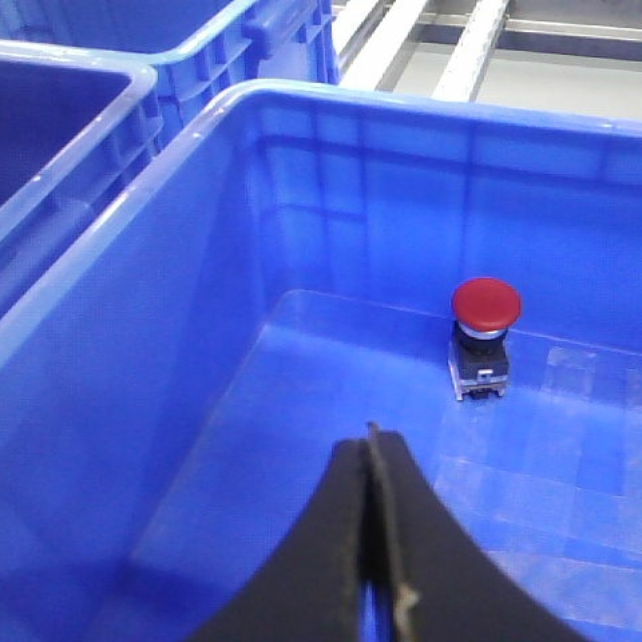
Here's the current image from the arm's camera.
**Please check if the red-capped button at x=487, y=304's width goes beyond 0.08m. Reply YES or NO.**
NO

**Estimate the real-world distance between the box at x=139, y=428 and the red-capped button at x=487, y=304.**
The segment joining the box at x=139, y=428 and the red-capped button at x=487, y=304 has a length of 0.188m.

